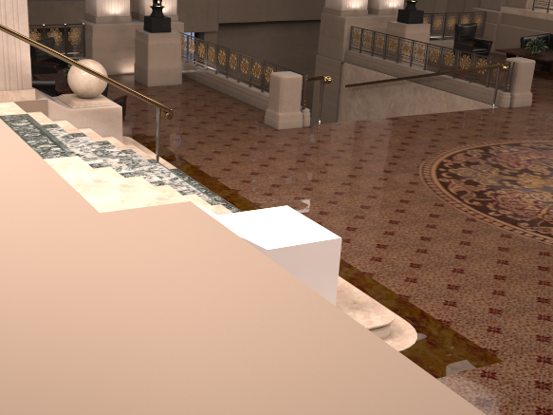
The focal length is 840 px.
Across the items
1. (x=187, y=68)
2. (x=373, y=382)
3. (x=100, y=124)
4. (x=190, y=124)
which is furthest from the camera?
(x=187, y=68)

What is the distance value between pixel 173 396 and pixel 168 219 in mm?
2463

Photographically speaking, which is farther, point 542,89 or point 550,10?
point 550,10

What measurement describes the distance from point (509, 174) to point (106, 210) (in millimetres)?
6736

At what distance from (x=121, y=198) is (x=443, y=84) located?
11.2 metres

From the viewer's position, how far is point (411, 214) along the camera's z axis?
31.7 feet

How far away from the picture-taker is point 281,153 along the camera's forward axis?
11.8 meters

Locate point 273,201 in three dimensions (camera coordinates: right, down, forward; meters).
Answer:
(-0.04, -0.06, 9.80)

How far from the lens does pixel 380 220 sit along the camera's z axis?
9390 mm

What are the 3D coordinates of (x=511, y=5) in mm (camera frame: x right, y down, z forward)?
(5783, -4964, 21568)

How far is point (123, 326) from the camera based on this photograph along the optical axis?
4590 mm

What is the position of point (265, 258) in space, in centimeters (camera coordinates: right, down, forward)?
(-8, 35, 564)

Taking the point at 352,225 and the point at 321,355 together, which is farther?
the point at 352,225

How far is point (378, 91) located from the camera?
18.4 m

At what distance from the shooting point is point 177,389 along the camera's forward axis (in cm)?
400

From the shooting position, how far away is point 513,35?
832 inches

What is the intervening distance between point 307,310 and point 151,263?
45.5 inches

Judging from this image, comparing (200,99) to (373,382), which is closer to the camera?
(373,382)

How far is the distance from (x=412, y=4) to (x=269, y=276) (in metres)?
14.4

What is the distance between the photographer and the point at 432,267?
8.20 meters

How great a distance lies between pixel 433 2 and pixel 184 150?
14.4 meters

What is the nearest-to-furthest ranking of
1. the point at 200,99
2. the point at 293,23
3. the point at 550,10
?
the point at 200,99
the point at 550,10
the point at 293,23

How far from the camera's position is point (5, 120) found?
886 centimetres
